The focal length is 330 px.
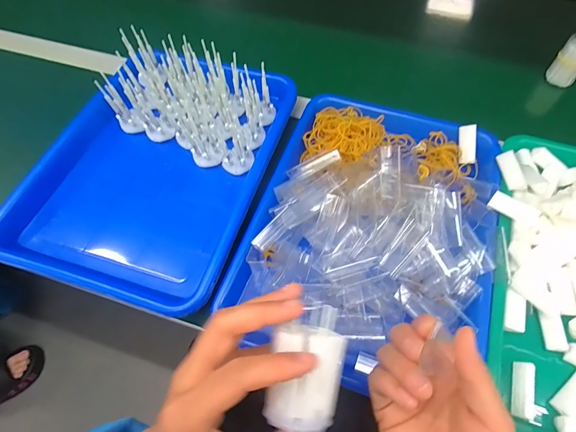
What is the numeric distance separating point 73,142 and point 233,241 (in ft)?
0.815

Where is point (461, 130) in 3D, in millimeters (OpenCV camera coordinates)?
(215, -106, 402)

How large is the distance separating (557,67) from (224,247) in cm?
54.0

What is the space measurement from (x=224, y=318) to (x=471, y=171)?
357mm

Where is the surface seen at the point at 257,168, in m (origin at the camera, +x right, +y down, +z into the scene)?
(-0.034, -0.054, 0.383)

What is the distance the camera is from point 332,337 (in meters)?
0.205

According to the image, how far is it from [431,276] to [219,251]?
8.41 inches

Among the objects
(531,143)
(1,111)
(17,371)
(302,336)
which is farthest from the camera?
(17,371)

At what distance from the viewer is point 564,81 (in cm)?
47.3

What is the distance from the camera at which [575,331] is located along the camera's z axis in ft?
0.995

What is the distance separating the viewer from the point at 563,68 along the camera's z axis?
1.518 feet

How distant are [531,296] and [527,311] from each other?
1.5 cm

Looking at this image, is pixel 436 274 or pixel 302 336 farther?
pixel 436 274

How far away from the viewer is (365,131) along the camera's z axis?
40.8 cm

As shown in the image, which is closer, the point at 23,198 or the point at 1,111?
the point at 23,198

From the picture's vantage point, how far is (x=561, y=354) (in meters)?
0.299

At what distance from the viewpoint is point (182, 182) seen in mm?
416

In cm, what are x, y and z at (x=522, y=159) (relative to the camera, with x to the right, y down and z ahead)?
(28.4, -6.8, 38.8)

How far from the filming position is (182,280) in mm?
346

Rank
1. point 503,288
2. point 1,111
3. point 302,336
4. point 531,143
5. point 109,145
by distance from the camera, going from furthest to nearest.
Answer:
point 1,111 → point 109,145 → point 531,143 → point 503,288 → point 302,336

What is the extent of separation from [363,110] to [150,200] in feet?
0.958

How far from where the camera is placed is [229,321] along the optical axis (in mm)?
196

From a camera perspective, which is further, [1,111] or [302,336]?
[1,111]
